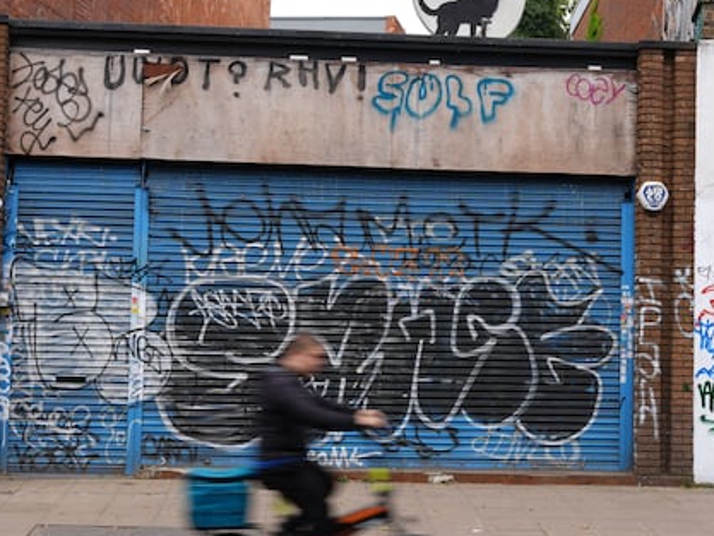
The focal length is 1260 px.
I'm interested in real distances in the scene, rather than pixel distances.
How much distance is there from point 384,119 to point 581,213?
89.0 inches

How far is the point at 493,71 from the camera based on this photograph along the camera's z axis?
12.8 m

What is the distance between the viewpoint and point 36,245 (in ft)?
41.4

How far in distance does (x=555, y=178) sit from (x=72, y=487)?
569 cm

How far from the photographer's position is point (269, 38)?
12561 mm

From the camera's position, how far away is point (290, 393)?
7414 millimetres

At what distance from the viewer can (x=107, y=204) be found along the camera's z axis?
12.7 meters

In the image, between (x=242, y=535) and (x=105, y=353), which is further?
(x=105, y=353)

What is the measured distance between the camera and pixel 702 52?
42.1 ft

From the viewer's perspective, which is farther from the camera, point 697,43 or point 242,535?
point 697,43

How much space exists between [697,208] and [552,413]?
257 cm

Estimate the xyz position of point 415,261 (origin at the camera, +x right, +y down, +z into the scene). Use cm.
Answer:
(60, -7, 1282)

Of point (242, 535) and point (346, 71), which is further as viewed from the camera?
point (346, 71)

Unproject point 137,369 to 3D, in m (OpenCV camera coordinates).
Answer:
(-2.19, 1.01, 12.63)

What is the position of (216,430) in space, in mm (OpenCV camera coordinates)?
(-1407, 1631, 12677)

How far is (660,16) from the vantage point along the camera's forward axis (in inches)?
697

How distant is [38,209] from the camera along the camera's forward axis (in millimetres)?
12648

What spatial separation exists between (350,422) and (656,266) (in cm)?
637

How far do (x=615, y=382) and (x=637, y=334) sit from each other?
21.5 inches

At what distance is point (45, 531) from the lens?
32.8 feet

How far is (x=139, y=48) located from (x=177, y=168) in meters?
1.25
